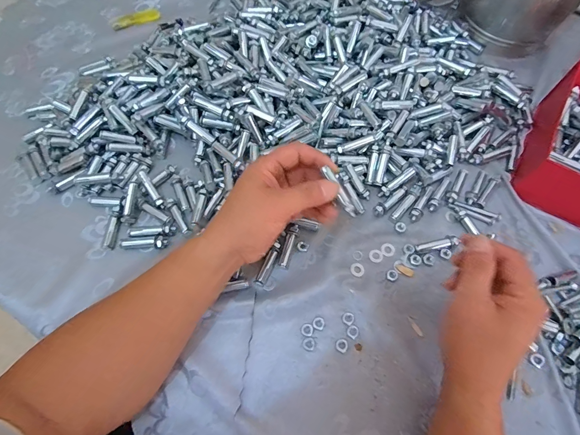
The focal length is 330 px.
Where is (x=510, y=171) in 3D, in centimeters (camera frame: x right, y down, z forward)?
(29.3, -6.1, 43.2)

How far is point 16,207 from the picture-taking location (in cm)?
42.0

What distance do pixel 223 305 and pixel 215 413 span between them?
0.102 metres

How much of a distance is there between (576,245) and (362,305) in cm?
27.4

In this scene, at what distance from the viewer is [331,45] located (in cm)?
49.5

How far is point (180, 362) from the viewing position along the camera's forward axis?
1.129 feet

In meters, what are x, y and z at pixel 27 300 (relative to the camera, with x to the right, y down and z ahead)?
(-0.290, 0.092, 0.376)

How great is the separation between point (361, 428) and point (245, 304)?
16.7 centimetres

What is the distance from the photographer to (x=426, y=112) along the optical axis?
0.439 meters

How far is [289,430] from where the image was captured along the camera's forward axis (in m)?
0.317

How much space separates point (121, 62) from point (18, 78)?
0.156 m

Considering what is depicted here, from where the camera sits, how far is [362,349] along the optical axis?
0.347 m

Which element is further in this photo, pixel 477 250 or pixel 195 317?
pixel 195 317

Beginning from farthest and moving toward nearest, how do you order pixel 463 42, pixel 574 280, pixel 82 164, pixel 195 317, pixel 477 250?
pixel 463 42
pixel 82 164
pixel 574 280
pixel 195 317
pixel 477 250

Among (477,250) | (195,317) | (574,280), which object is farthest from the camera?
(574,280)

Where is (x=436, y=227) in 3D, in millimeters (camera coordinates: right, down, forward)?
(181, 12, 406)

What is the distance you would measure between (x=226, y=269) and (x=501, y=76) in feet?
1.563

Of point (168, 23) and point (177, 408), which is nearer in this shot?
point (177, 408)

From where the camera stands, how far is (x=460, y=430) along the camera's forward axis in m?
0.258

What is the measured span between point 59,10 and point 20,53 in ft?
0.358

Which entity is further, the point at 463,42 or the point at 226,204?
the point at 463,42

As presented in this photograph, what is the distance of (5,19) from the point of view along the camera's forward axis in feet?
1.823

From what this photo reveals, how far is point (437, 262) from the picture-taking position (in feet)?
1.263
